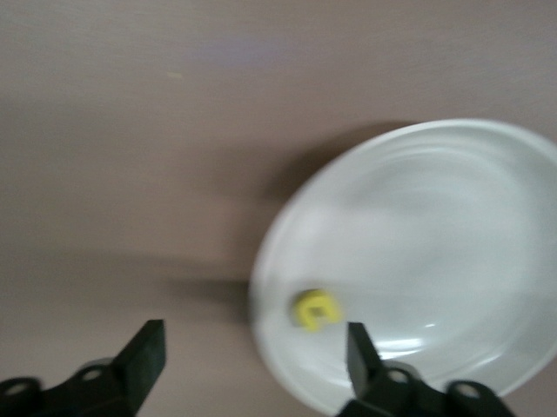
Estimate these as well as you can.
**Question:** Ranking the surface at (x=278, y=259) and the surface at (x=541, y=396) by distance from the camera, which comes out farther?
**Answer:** The surface at (x=541, y=396).

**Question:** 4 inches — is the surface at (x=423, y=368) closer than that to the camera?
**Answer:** No.

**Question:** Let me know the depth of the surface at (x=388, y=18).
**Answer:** About 6.6 inches.

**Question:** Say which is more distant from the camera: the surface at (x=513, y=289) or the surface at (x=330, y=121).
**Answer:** The surface at (x=513, y=289).

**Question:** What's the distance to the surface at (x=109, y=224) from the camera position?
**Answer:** About 7.6 inches.

